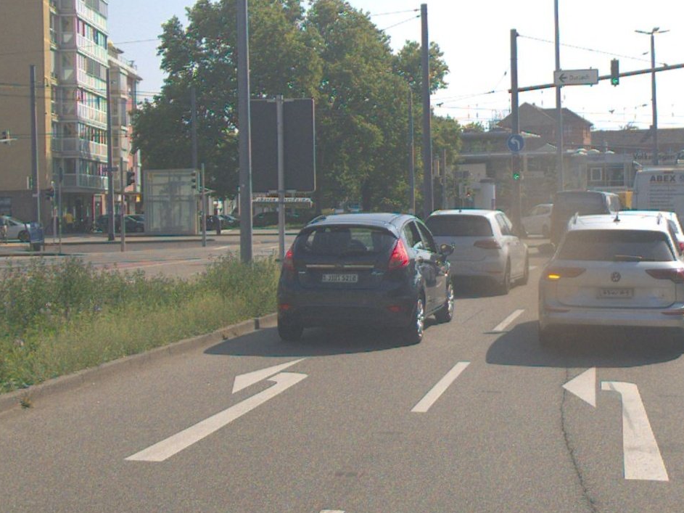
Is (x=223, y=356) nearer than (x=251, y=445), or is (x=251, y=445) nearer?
(x=251, y=445)

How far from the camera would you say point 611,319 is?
12.0 meters

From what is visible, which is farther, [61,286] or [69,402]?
[61,286]

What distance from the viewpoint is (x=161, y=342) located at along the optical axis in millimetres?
12381

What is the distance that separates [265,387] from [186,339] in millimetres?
3007

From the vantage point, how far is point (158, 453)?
750 cm

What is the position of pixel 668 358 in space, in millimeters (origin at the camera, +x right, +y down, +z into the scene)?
(3350, 1005, 11893)

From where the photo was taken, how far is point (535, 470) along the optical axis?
22.7ft

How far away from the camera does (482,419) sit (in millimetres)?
8597

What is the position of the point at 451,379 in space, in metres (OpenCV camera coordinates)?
(0.99, 1.06, 10.62)

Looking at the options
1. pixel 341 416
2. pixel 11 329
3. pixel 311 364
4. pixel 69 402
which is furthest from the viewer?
pixel 311 364

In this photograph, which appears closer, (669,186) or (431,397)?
(431,397)

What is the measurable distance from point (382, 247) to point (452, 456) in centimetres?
625

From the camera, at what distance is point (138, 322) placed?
39.3ft

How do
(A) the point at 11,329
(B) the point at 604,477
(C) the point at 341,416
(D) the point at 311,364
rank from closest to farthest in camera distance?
(B) the point at 604,477 → (C) the point at 341,416 → (A) the point at 11,329 → (D) the point at 311,364

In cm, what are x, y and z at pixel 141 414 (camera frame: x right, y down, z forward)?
(-150, 113, 894)

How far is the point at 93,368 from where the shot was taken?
10570mm

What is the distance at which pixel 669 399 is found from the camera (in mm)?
9359

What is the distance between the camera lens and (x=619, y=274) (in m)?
11.9

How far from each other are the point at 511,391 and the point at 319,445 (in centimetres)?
276

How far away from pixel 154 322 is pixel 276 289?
349cm

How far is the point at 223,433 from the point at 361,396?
187cm

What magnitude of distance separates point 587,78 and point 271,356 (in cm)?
2902
